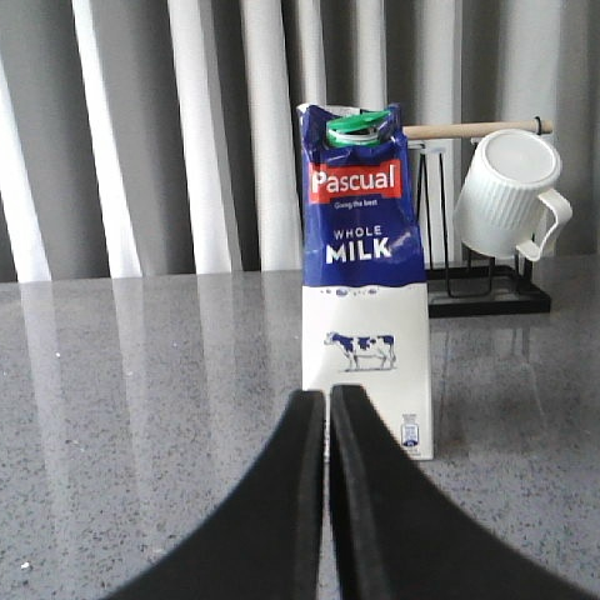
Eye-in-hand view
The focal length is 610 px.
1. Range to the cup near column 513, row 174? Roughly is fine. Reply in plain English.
It's 55 cm away.
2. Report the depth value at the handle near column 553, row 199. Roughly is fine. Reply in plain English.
54 cm, roughly.
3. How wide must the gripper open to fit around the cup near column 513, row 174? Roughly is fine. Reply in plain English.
Best guess: 10 cm.
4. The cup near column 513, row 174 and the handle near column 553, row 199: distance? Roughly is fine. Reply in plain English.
About 4 cm.
